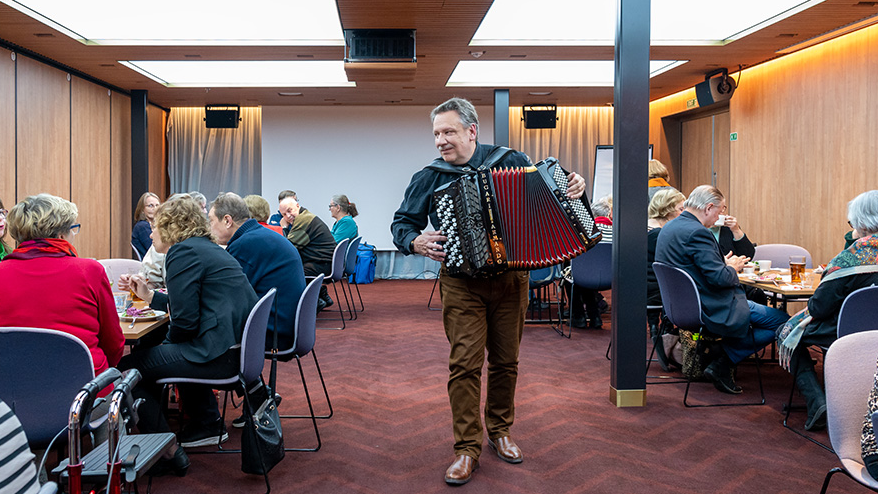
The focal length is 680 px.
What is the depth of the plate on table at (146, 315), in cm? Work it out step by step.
Opposite edges: (119, 316), (166, 312)
Actual size: about 22.8 cm
Apparent size = sqrt((166 - 119)^2 + (316 - 312)^2) = 47 px
Distance = focal length * actual size / apparent size = 680 * 22.8 / 47 = 329.9 cm
